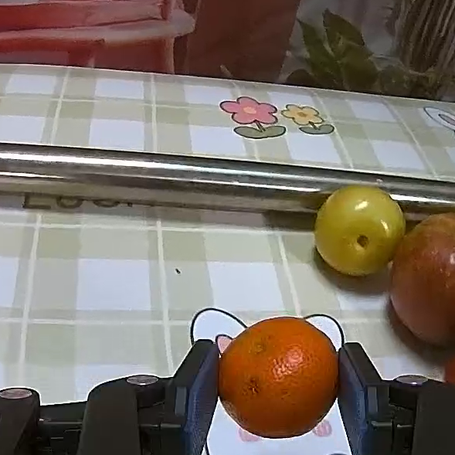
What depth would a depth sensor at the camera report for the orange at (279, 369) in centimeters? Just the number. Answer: 14.1
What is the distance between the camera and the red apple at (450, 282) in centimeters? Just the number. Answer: 26.0
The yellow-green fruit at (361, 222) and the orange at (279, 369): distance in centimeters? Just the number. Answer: 16.0
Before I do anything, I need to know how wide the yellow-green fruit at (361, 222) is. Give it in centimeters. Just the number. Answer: 4.3
